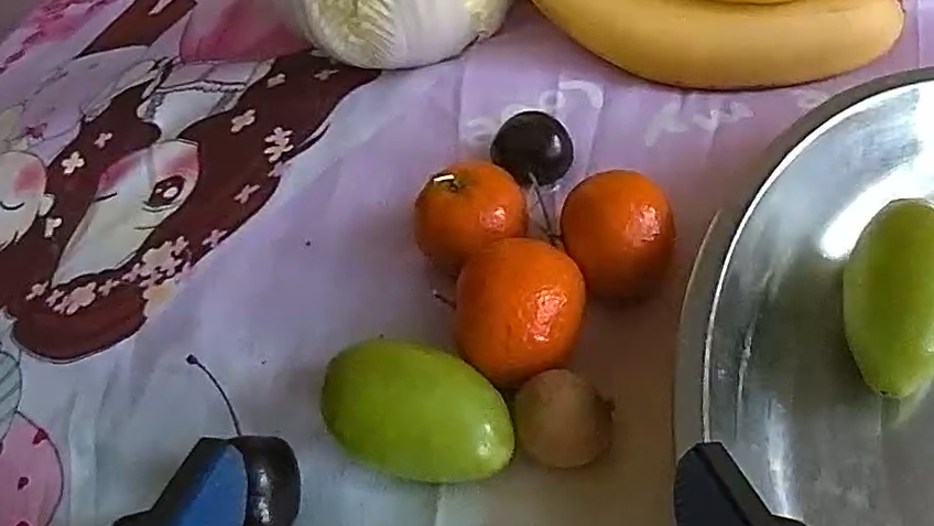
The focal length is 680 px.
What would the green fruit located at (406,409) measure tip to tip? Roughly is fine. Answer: 0.05 m
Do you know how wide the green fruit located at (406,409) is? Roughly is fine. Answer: 0.03 m
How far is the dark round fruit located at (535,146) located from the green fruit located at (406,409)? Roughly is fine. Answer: 0.11 m
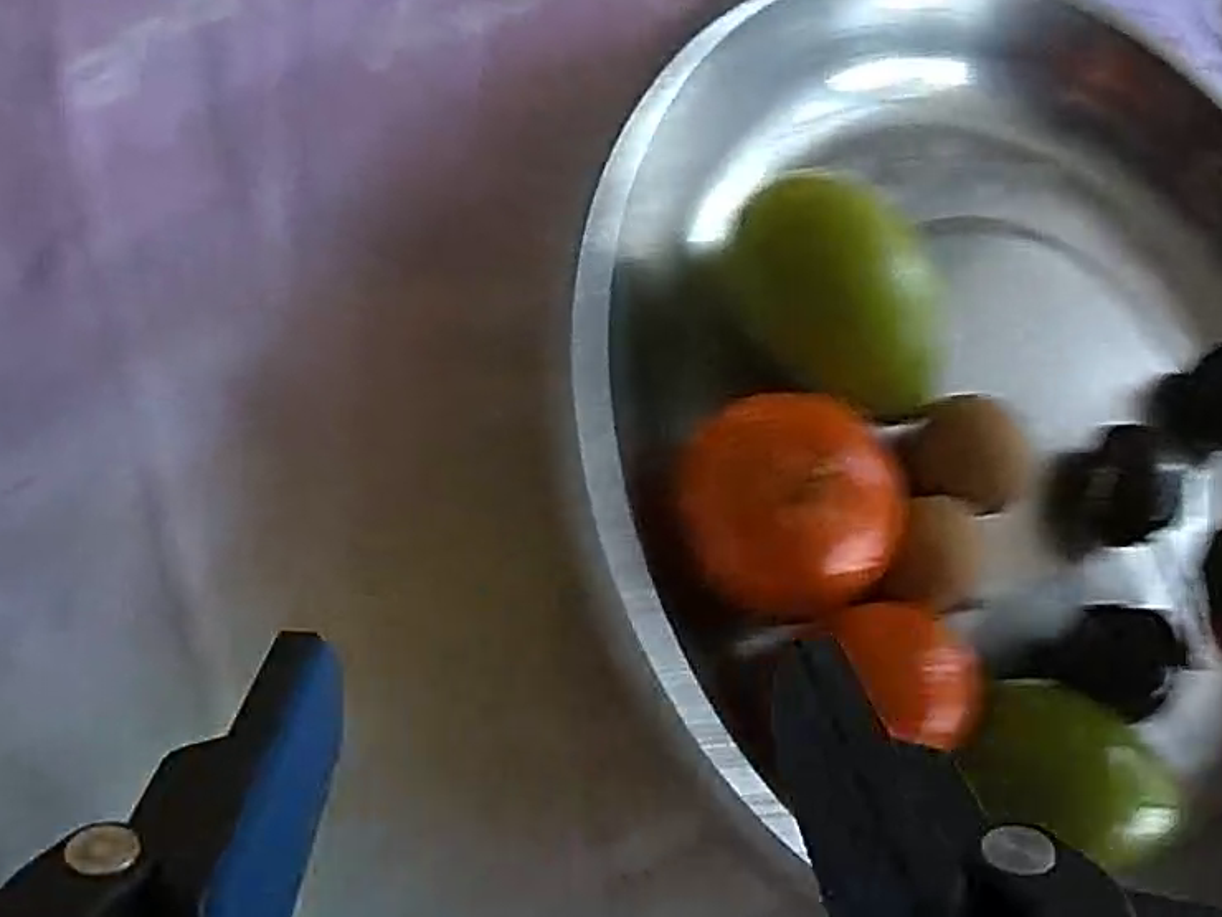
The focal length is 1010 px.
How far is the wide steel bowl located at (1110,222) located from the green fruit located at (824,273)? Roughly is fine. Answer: 0.12 m
